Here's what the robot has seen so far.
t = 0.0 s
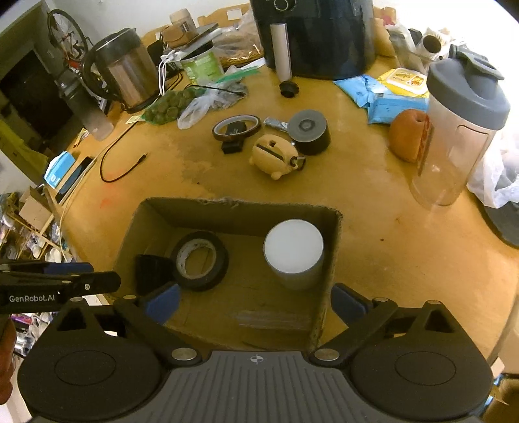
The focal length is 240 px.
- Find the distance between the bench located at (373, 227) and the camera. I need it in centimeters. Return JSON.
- {"estimate_cm": 26.6}
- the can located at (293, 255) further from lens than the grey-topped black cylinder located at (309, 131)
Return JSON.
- {"estimate": false}
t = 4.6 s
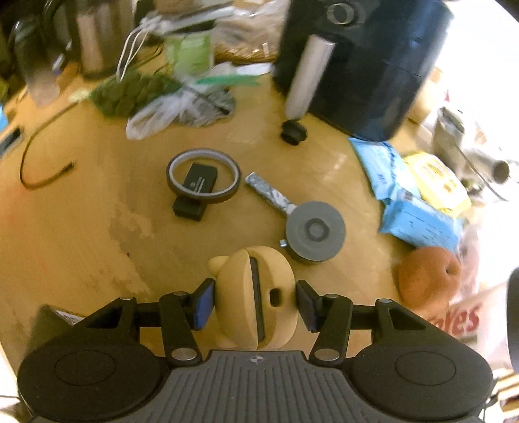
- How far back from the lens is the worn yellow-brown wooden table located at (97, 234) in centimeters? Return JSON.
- {"estimate_cm": 23.4}
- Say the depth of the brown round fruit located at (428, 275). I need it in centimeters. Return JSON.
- {"estimate_cm": 20.3}
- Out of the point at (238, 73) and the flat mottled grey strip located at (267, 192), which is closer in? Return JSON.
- {"estimate": "flat mottled grey strip located at (267, 192)"}
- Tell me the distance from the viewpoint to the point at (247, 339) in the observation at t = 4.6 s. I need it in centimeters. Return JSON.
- {"estimate_cm": 11.1}
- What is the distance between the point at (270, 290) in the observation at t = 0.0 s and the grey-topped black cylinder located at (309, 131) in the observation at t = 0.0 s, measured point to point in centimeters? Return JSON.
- {"estimate_cm": 21.3}
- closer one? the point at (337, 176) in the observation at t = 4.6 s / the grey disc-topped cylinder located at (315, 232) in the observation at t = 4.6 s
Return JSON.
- {"estimate": "grey disc-topped cylinder located at (315, 232) in the observation at t = 4.6 s"}
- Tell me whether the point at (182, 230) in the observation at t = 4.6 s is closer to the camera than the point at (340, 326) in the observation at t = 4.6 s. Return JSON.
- {"estimate": false}
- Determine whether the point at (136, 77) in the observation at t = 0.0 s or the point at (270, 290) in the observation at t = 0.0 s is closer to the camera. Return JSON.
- {"estimate": "point at (270, 290) in the observation at t = 0.0 s"}
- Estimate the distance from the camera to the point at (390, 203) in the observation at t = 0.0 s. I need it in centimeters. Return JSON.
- {"estimate_cm": 27.5}
